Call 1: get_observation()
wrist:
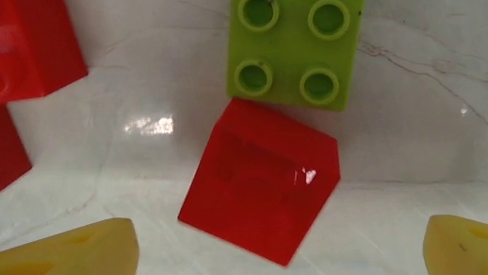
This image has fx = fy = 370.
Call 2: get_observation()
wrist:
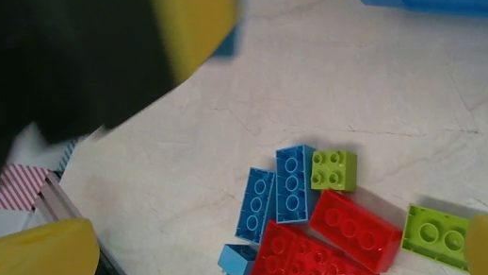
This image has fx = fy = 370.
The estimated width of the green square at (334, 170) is 0.04 metres.
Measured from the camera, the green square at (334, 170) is 0.30 metres away.
